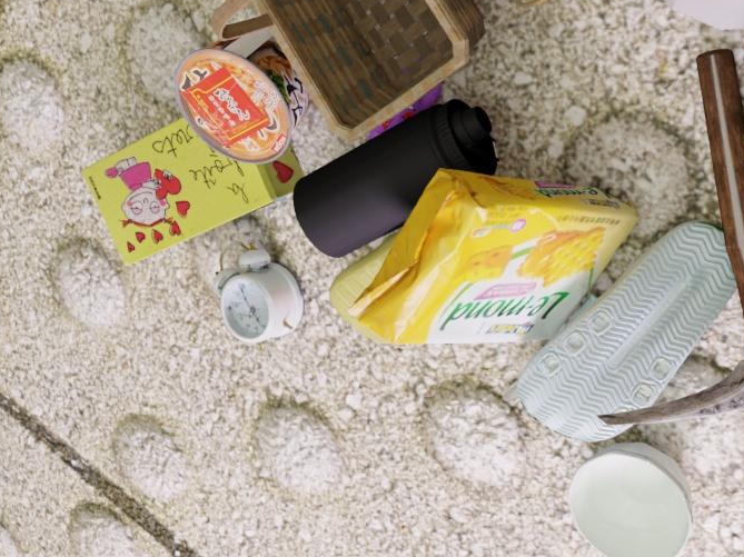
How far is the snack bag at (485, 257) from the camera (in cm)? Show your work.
Edges: (333, 301), (637, 215)
Real size parallel to the image plane ≈ 27.1 cm
Apparent size = √((637 - 333)² + (301 - 215)²) = 316 px
Focal length ≈ 1020 px
Depth = focal length × real size / apparent size = 1020 × 27.1 / 316 = 87.5 cm
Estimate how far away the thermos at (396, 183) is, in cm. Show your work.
Edges: (301, 229), (491, 122)
Real size parallel to the image plane ≈ 20.0 cm
Apparent size = √((491 - 301)² + (229 - 122)²) = 218 px
Depth = focal length × real size / apparent size = 1020 × 20.0 / 218 = 93.6 cm
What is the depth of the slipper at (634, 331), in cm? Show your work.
Edges: (534, 418), (724, 234)
Real size parallel to the image plane ≈ 23.9 cm
Apparent size = √((724 - 534)² + (418 - 234)²) = 264 px
Depth = focal length × real size / apparent size = 1020 × 23.9 / 264 = 92.3 cm
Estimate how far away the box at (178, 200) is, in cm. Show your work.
Edges: (108, 231), (292, 147)
Real size parallel to the image plane ≈ 21.5 cm
Apparent size = √((292 - 108)² + (231 - 147)²) = 202 px
Depth = focal length × real size / apparent size = 1020 × 21.5 / 202 = 108.6 cm
